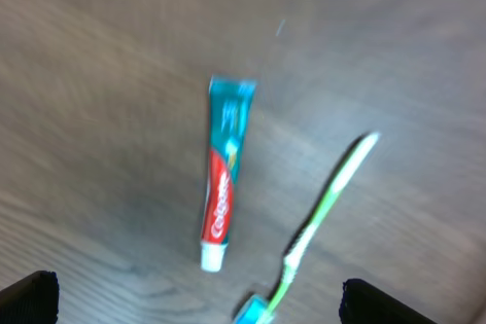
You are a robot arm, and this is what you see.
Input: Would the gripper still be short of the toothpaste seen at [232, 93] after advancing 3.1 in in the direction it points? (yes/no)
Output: Yes
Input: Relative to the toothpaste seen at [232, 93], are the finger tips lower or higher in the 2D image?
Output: Lower
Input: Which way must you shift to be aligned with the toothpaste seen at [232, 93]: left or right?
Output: Right
